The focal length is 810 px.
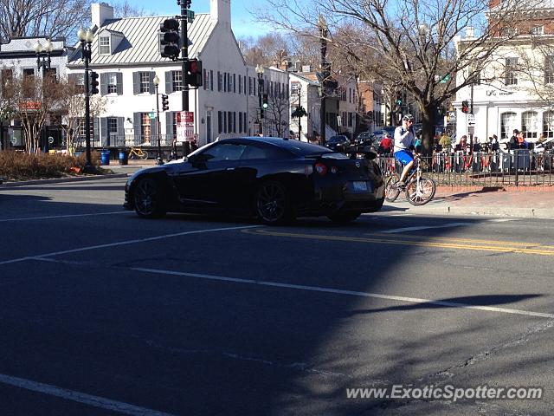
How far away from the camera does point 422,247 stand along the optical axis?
11.1m

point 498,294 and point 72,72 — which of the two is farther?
point 72,72

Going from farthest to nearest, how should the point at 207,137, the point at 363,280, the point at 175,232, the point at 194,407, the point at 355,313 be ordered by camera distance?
1. the point at 207,137
2. the point at 175,232
3. the point at 363,280
4. the point at 355,313
5. the point at 194,407

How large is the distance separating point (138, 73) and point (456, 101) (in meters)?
23.6

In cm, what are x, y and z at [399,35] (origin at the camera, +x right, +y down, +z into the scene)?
(372, -522, 2456)

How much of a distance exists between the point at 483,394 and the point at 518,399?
0.21 meters

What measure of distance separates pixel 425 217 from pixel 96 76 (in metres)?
24.7

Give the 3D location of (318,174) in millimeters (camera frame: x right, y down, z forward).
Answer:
(696, -553, 13398)

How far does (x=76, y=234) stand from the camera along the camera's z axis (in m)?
12.7

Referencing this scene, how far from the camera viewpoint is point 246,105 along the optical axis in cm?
6994

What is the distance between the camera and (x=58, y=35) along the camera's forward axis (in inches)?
3100

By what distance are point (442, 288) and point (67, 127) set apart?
177ft

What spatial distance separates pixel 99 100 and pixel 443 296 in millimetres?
52415

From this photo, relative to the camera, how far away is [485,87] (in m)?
51.3

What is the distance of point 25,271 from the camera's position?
948 centimetres

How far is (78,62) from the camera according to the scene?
62.6 m

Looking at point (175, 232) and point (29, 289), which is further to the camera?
point (175, 232)

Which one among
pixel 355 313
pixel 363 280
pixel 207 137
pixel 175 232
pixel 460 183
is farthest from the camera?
pixel 207 137

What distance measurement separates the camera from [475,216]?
16.8 metres

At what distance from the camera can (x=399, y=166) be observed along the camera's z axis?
2280cm

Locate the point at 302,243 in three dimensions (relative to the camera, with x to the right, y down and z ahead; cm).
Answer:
(37, 50, 1159)

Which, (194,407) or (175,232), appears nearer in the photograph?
(194,407)

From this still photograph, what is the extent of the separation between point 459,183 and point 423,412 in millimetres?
18689
